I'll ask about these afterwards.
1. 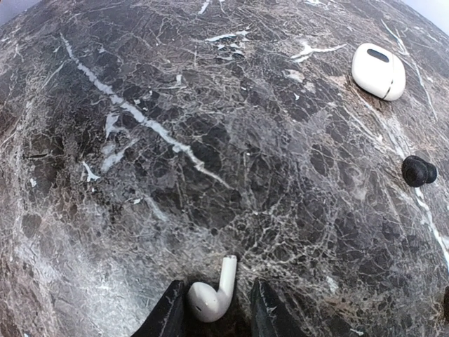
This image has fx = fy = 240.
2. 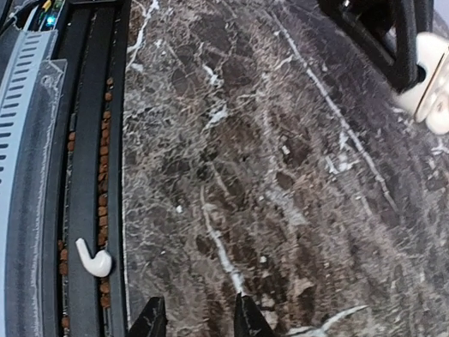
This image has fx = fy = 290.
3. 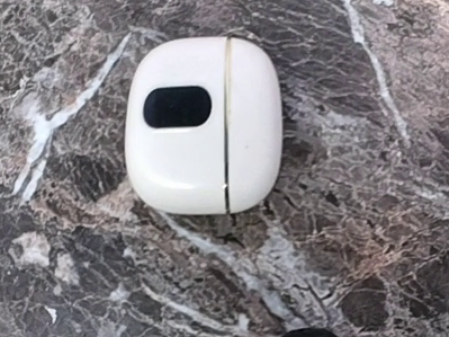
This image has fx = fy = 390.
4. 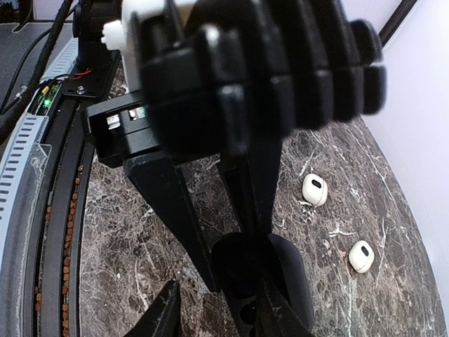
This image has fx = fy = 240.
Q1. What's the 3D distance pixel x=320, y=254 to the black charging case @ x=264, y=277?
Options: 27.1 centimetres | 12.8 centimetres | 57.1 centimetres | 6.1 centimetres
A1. 27.1 centimetres

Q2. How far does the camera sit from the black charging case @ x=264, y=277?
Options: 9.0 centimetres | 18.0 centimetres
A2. 9.0 centimetres

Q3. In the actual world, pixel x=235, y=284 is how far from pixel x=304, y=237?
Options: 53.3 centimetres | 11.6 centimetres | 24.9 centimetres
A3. 24.9 centimetres

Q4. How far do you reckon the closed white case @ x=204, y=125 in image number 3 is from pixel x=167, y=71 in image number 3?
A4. 2.0 centimetres

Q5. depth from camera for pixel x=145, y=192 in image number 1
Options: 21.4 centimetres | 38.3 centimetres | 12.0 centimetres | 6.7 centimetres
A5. 12.0 centimetres

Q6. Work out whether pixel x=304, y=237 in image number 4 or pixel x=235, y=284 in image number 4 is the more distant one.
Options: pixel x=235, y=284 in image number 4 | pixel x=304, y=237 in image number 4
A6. pixel x=304, y=237 in image number 4

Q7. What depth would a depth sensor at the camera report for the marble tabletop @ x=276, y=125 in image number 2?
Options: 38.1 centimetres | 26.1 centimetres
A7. 26.1 centimetres

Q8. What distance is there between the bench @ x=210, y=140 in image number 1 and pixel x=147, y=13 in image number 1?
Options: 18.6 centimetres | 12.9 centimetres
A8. 18.6 centimetres

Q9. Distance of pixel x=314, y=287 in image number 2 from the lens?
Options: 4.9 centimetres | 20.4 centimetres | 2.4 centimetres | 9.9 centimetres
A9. 20.4 centimetres

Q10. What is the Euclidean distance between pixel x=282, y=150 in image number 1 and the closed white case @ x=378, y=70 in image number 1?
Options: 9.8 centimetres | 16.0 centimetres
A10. 9.8 centimetres

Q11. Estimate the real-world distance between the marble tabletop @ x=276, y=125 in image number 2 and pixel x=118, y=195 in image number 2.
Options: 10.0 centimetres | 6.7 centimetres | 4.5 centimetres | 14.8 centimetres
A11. 14.8 centimetres

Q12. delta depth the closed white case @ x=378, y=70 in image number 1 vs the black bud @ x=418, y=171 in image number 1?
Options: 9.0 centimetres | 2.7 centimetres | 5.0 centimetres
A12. 2.7 centimetres

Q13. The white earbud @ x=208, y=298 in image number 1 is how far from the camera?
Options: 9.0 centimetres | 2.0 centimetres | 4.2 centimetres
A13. 9.0 centimetres

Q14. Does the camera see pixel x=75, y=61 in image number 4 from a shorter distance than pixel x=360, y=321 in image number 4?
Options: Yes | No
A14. No

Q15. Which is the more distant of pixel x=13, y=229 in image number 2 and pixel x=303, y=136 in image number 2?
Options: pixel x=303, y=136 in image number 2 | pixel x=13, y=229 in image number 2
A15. pixel x=303, y=136 in image number 2

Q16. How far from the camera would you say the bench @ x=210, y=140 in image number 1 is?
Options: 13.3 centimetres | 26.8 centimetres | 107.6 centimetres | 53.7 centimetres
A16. 13.3 centimetres

